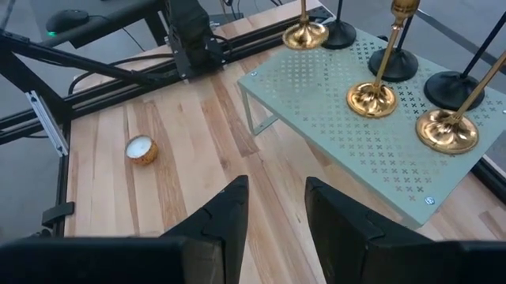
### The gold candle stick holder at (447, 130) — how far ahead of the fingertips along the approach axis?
19.7 centimeters

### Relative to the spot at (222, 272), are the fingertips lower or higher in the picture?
higher

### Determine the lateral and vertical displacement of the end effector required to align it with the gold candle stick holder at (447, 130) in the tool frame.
22.3 centimeters to the right; 3.8 centimeters down

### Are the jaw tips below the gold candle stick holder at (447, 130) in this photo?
yes

